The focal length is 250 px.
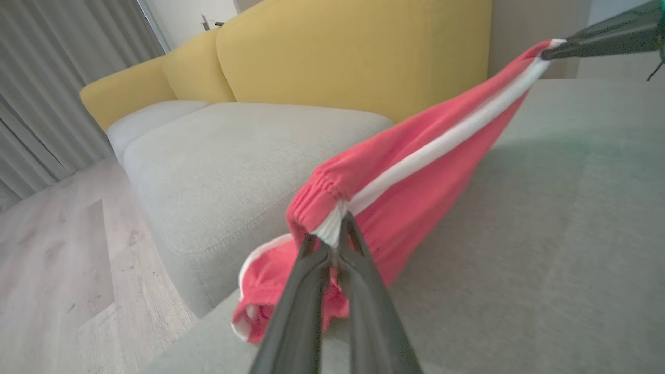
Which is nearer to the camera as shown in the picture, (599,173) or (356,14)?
(599,173)

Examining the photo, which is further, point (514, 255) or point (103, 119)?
point (103, 119)

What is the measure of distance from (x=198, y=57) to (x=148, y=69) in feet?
3.513

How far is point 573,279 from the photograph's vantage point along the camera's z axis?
0.161 m

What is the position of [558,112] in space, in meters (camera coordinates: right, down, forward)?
(0.315, -0.121, 0.343)

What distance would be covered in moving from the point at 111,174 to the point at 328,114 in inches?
87.67

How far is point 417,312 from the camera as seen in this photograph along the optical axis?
0.175 meters

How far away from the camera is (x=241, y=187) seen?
1.499 feet

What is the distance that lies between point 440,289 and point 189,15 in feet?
8.038

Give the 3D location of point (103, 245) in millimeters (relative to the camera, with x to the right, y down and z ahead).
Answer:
(-1060, 218, 1130)

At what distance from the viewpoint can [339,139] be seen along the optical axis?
1.745 ft

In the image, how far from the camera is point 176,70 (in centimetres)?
173.4

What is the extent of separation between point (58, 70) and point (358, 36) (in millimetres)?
3125

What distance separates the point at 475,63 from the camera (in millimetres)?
623

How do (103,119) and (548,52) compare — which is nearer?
(548,52)

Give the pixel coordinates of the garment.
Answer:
[416,171]

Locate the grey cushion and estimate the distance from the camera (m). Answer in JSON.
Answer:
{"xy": [546, 233], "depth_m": 0.193}

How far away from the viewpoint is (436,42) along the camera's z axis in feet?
1.740

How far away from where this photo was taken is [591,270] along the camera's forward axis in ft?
0.531
